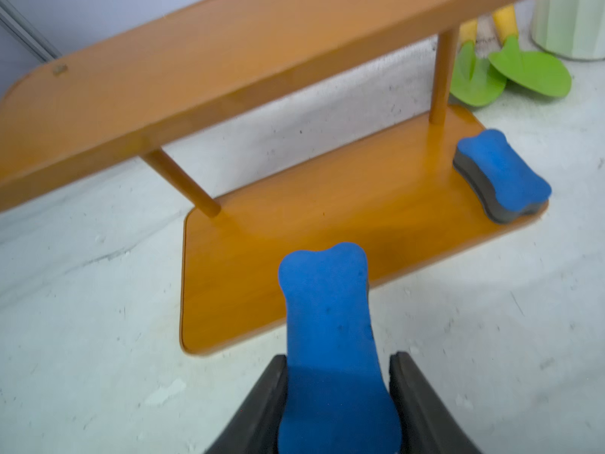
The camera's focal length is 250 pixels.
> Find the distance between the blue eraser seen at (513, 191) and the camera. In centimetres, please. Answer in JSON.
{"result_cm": 17.7}
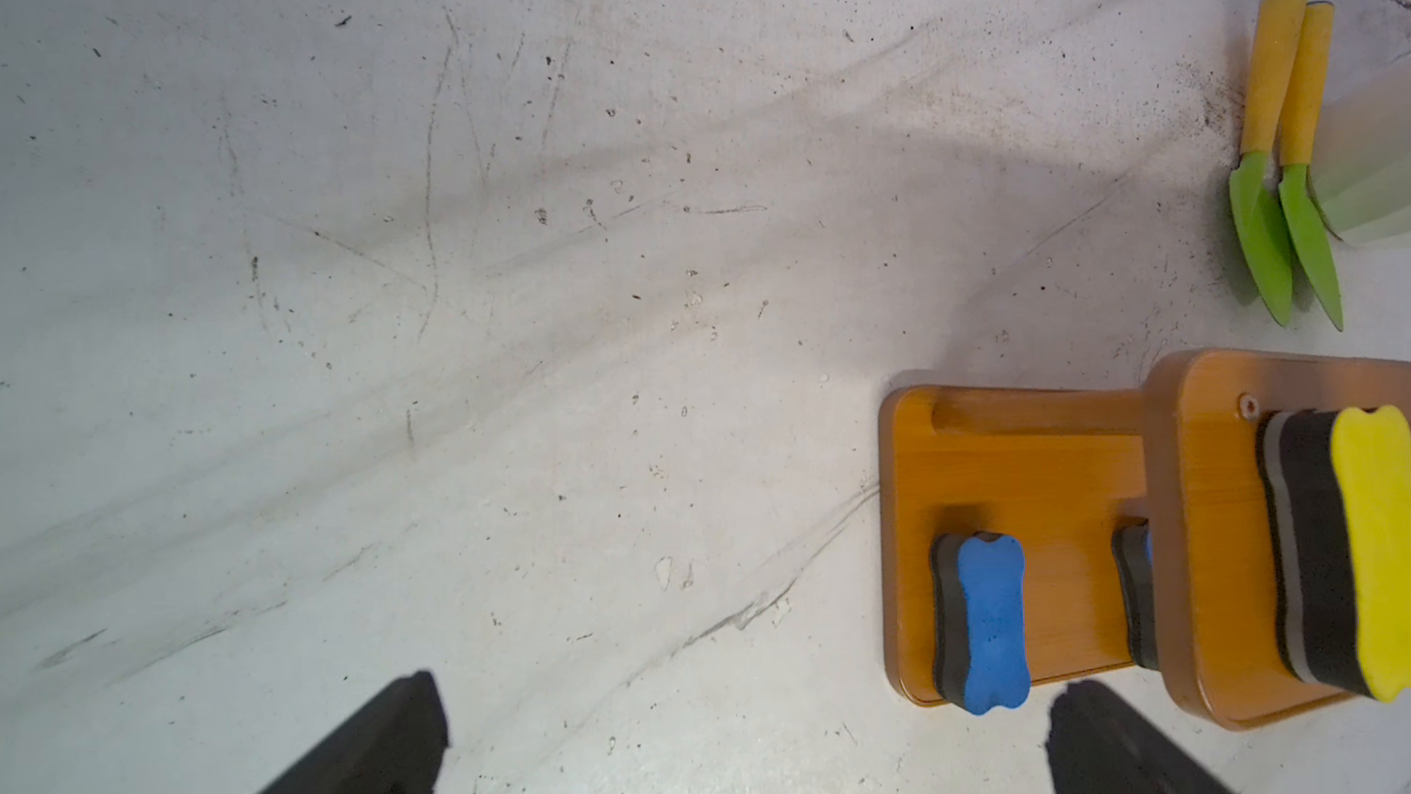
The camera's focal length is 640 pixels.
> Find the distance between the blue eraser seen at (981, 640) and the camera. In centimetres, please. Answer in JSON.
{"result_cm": 27.6}
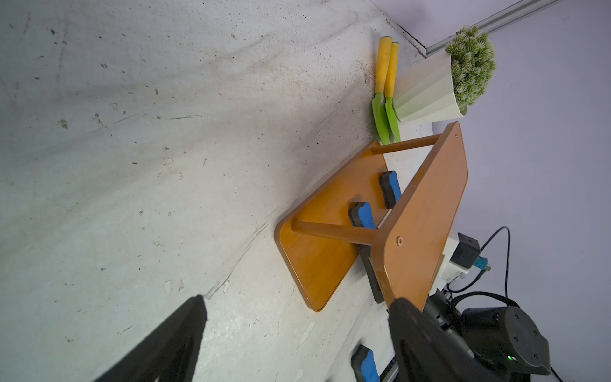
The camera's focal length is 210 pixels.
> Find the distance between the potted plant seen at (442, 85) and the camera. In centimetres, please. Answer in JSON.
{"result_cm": 41.2}
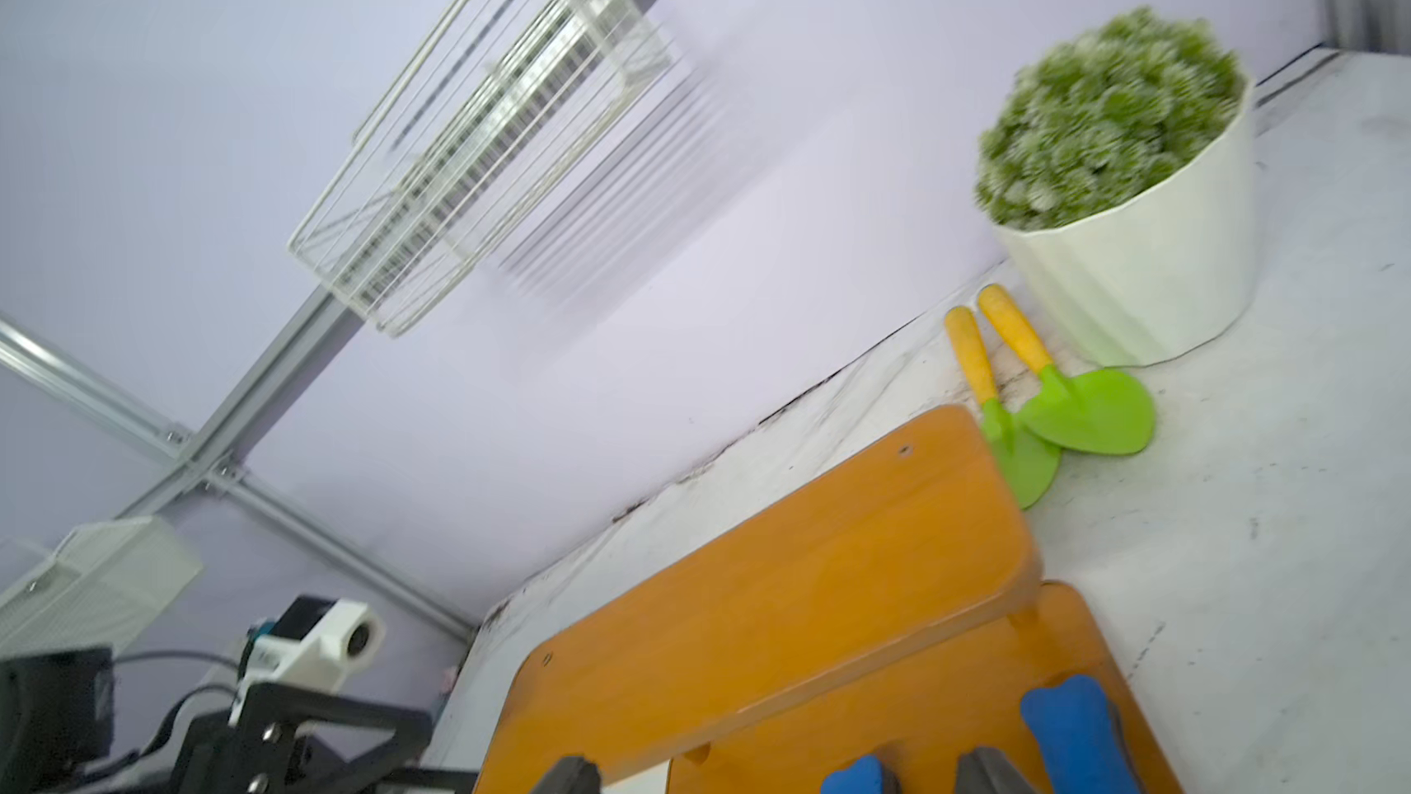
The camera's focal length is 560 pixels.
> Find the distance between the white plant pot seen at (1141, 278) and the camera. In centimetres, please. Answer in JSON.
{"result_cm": 31.5}
